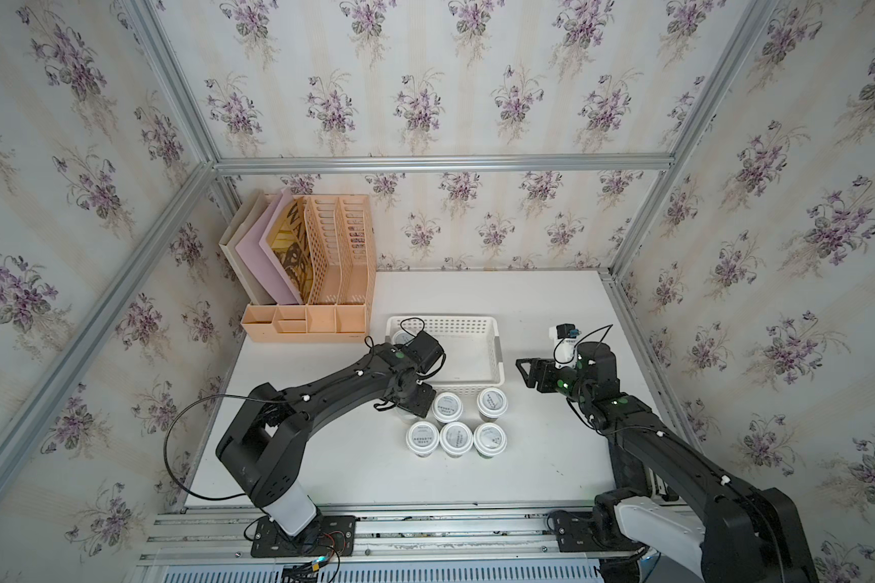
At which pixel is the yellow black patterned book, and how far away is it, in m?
(298, 268), 1.036 m
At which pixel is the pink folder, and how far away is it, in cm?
(268, 270), 93.5 cm
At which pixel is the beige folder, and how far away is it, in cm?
(253, 286), 96.3 cm
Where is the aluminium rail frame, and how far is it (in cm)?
(488, 551), 73.4 cm
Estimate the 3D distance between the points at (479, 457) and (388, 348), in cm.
38.7
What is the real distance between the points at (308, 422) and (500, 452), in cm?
48.3
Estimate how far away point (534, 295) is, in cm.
116.5
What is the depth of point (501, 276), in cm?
124.2
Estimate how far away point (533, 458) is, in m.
0.85
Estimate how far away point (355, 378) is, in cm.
55.4
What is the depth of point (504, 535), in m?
0.76
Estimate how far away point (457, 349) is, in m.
1.03
